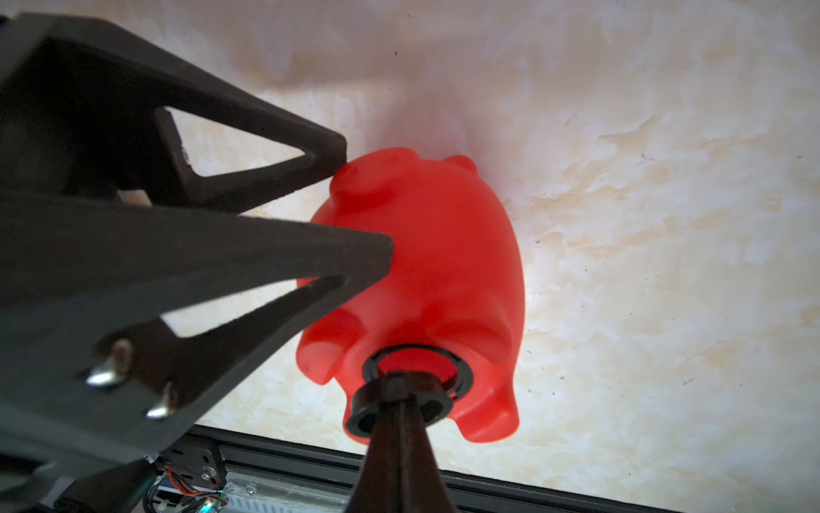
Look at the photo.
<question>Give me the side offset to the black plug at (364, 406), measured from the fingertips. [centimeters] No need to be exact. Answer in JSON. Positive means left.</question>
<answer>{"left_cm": 1}</answer>
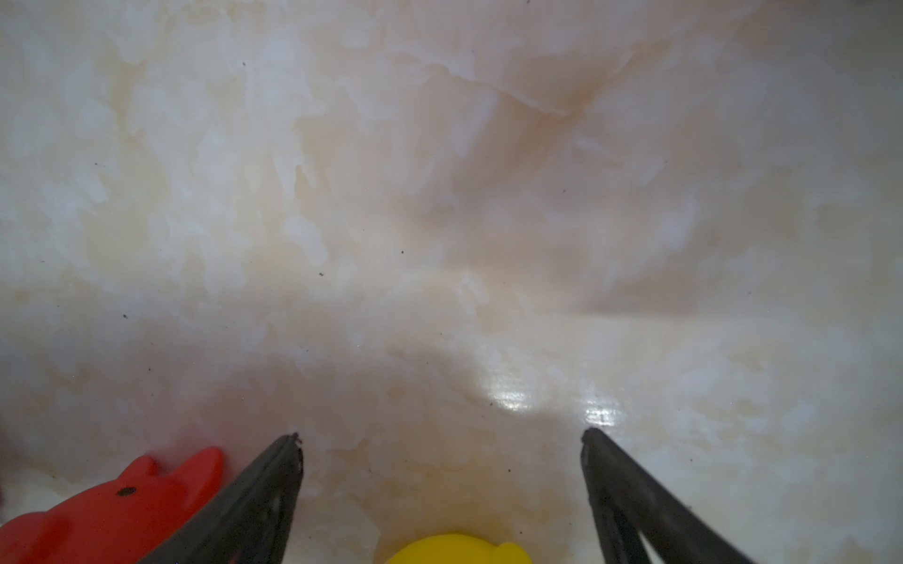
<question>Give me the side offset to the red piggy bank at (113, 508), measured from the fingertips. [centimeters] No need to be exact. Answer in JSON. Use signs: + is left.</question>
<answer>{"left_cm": 15}</answer>
